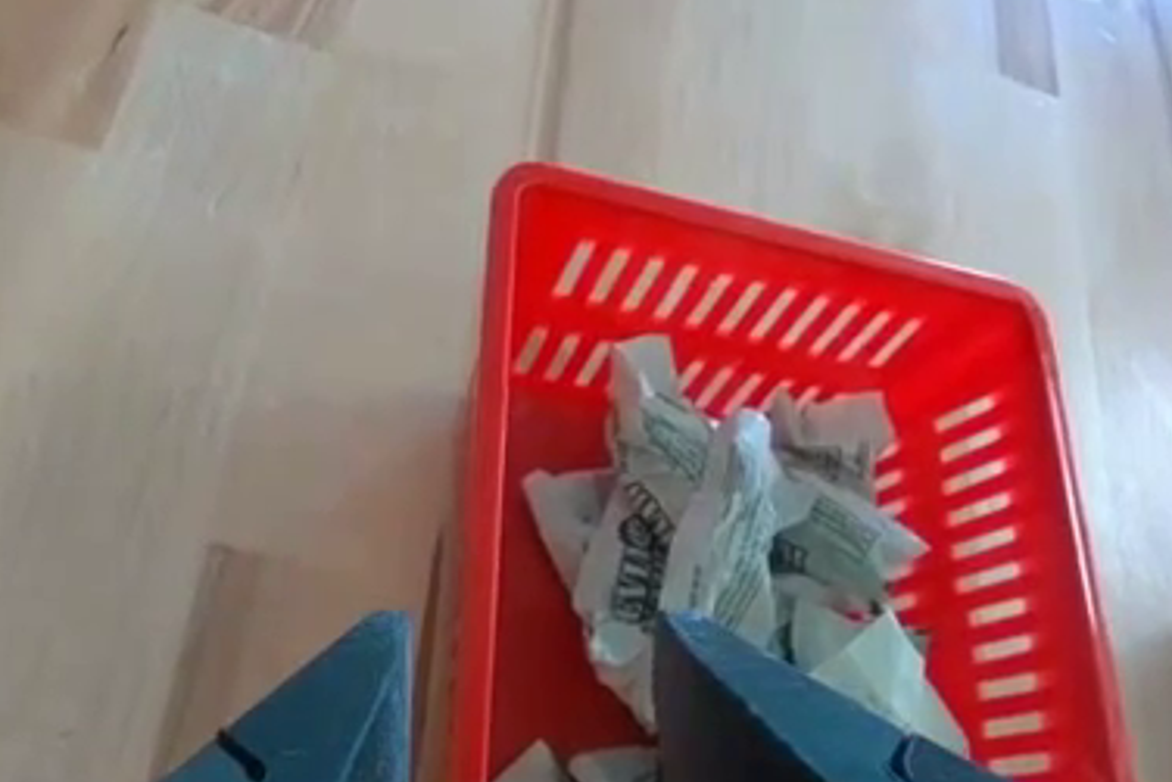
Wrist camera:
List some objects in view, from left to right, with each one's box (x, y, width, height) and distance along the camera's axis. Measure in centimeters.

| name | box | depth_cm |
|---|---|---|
| crumpled paper packet | [521, 470, 93, 119] | 20.8 |
| crumpled paper packet | [574, 336, 240, 393] | 18.3 |
| crumpled paper packet | [767, 389, 128, 113] | 21.1 |
| crumpled paper packet | [770, 477, 156, 127] | 19.7 |
| crumpled paper packet | [789, 598, 180, 159] | 16.2 |

